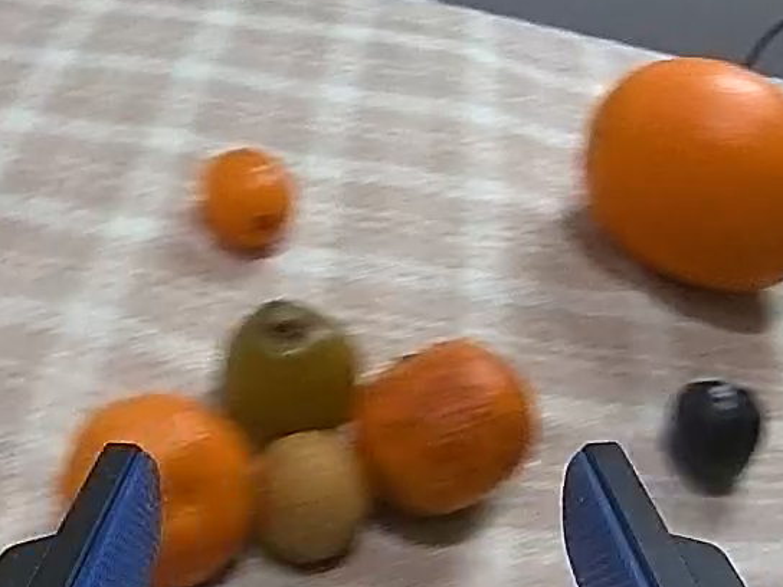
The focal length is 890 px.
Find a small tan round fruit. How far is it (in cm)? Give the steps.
Location: (311, 482)
Opposite edges: (259, 497), (369, 497)
Apparent span = 369 − 259 = 110 px
Physical span ≈ 2.1 cm
Distance = focal length × physical span ÷ apparent span = 890 × 2.1 ÷ 110 = 17.0 cm
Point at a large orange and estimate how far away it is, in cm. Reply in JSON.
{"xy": [711, 183], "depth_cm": 22.1}
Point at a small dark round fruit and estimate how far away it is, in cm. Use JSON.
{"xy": [711, 423], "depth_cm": 19.6}
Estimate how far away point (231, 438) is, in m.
0.16
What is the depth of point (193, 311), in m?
0.22
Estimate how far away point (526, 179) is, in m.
0.28
